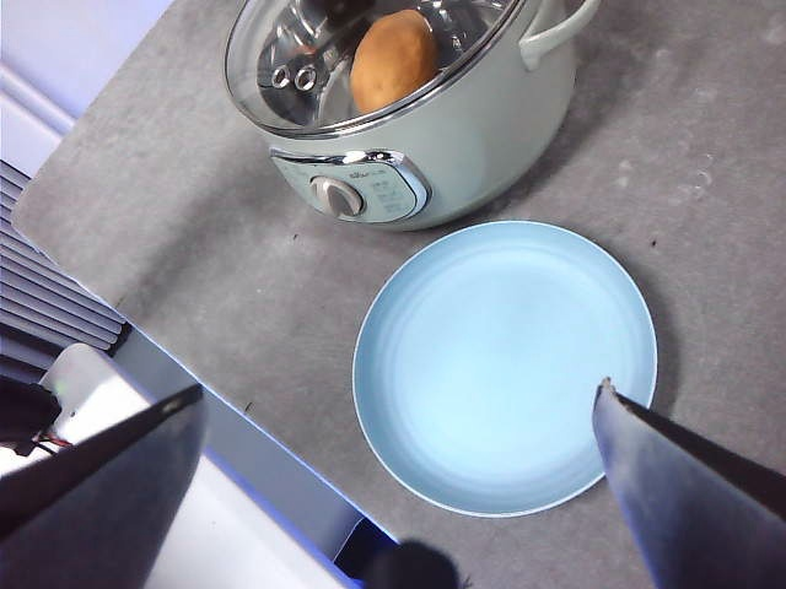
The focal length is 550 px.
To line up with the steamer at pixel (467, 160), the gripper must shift right.
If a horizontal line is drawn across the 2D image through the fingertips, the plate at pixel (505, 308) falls above it.
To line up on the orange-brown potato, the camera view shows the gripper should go up.
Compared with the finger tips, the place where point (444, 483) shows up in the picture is lower.
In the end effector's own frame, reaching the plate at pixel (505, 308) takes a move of 3 inches right, 3 inches down and 10 inches forward.
